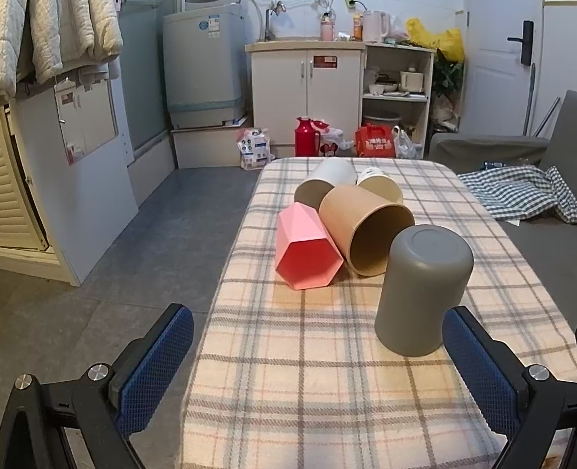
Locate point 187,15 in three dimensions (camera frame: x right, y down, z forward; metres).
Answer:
(-0.666, -1.330, 1.464)

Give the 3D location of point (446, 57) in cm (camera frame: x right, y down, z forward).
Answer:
(107.2, -122.5, 165.0)

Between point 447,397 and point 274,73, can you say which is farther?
point 274,73

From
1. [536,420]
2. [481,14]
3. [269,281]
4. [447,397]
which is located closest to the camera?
[536,420]

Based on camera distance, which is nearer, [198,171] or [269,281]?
[269,281]

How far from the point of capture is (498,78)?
1337 millimetres

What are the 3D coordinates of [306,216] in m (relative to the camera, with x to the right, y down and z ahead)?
(0.020, -0.020, 0.344)

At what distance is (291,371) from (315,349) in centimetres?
3.1

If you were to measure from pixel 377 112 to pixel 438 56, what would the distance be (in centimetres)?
62.1

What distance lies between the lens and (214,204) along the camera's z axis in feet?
5.23

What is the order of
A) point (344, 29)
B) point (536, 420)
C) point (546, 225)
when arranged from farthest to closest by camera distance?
point (344, 29)
point (546, 225)
point (536, 420)

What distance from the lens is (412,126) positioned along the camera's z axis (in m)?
2.04

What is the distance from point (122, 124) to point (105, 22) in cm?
71.3

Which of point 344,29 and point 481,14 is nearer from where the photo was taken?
point 481,14

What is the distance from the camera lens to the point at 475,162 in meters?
1.02

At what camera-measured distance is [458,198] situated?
479 millimetres

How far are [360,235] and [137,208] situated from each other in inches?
58.52

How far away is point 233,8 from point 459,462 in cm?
217.6

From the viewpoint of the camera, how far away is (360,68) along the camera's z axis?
1.69m

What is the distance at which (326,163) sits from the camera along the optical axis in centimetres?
44.8

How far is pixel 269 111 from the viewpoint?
6.238 ft

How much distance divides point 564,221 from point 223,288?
1084mm

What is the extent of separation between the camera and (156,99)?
5.683 feet
